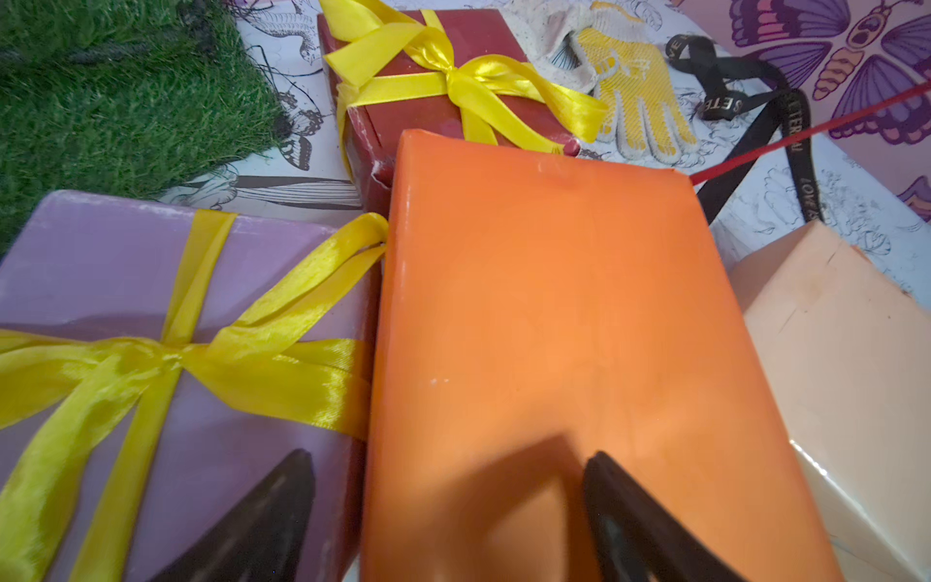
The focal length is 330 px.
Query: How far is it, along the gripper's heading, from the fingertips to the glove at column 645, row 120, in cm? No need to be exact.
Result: Something like 32 cm.
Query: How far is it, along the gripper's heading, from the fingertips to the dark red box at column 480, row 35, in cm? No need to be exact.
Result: Something like 21 cm.
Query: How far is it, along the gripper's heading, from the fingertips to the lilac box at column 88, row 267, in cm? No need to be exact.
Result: Something like 5 cm.
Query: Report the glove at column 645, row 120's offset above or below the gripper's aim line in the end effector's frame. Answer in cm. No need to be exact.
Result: Move the gripper 8 cm up.
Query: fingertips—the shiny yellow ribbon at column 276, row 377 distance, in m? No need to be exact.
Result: It's 0.07 m.
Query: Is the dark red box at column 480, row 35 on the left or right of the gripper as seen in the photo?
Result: From what I can see, right.
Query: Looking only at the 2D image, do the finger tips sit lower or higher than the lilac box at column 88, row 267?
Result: The finger tips are lower in the 2D image.
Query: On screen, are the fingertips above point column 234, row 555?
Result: Yes.
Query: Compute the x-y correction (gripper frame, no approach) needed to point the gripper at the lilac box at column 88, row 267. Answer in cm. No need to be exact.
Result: Move 13 cm left and 4 cm up.
